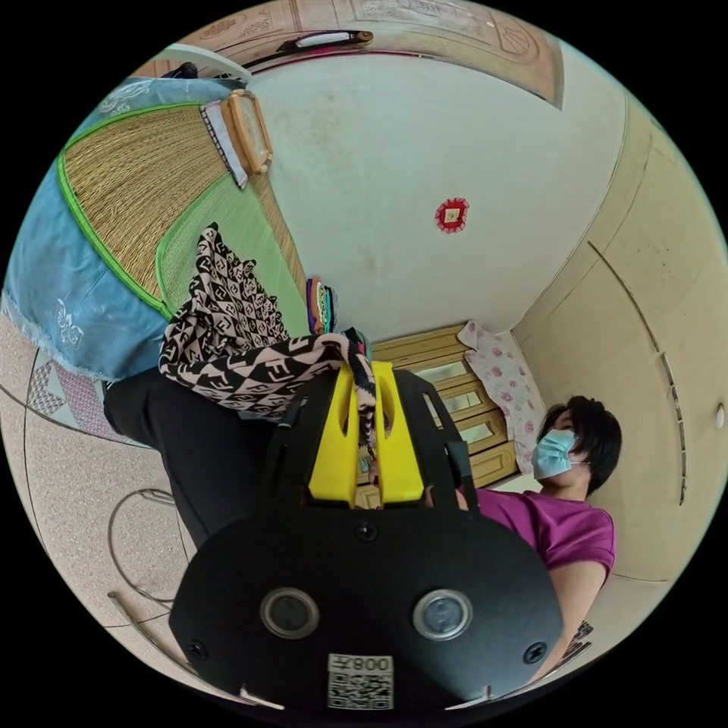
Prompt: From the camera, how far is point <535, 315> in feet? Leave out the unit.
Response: 8.4

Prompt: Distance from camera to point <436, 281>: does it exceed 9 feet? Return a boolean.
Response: false

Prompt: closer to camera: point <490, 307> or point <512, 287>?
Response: point <512, 287>

